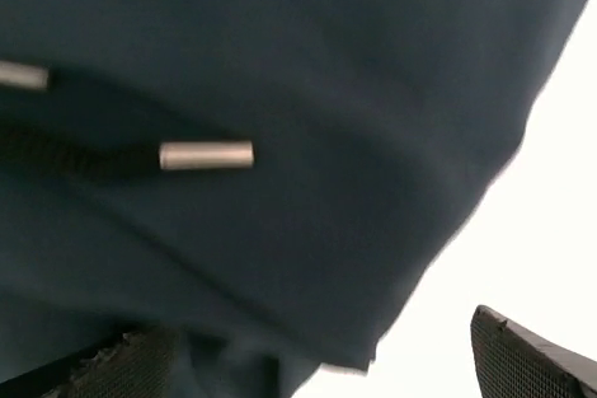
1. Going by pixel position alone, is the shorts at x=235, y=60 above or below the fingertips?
The shorts at x=235, y=60 appears above the fingertips in the photo.
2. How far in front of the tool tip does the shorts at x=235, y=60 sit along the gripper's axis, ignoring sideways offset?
It's 2.1 cm.
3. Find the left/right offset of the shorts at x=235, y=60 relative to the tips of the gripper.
It comes to 2.0 cm to the left.
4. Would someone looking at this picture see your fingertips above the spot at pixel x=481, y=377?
Yes.
